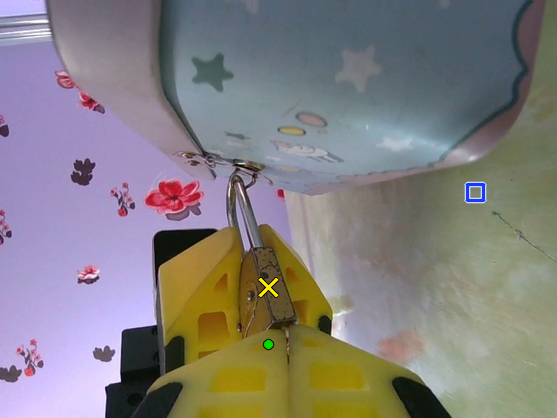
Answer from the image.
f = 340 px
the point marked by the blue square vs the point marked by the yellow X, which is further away point marked by the blue square
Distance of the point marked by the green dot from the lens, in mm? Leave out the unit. 79
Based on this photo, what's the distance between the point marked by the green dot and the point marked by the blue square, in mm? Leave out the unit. 101
